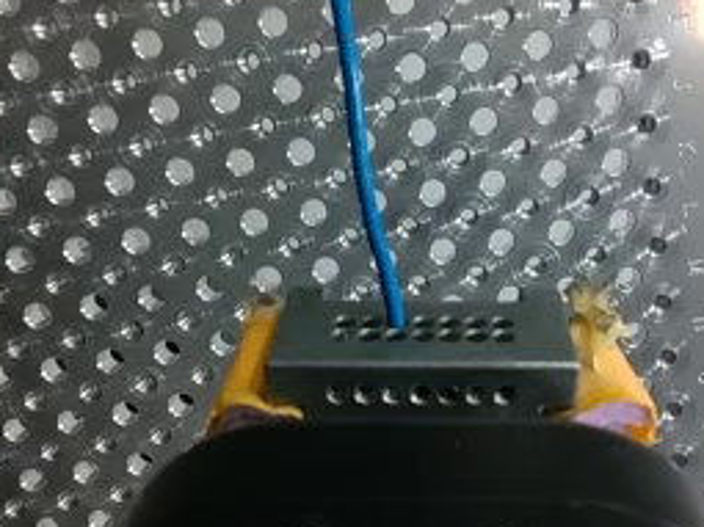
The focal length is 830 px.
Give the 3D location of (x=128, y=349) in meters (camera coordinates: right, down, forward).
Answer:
(-0.078, 0.030, 0.301)

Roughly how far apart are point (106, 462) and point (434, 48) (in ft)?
0.620

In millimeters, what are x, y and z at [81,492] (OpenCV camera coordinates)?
(-99, 85, 315)

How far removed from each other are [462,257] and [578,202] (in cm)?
4.6

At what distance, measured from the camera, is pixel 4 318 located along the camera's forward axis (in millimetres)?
301

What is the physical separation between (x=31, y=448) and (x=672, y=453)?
0.240 metres

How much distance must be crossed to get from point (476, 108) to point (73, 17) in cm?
13.2

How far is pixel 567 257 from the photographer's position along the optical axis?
299 millimetres

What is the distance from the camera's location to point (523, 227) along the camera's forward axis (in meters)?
0.296

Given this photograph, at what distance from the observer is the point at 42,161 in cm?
28.7

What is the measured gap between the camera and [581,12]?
27.9cm

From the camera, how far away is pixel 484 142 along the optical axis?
0.286m

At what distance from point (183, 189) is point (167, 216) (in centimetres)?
1.1

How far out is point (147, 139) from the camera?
28.3 cm

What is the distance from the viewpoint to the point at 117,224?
290mm

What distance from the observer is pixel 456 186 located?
28.8cm

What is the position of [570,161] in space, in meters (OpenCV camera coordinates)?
(0.077, -0.036, 0.290)

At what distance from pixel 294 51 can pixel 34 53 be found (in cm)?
8.2
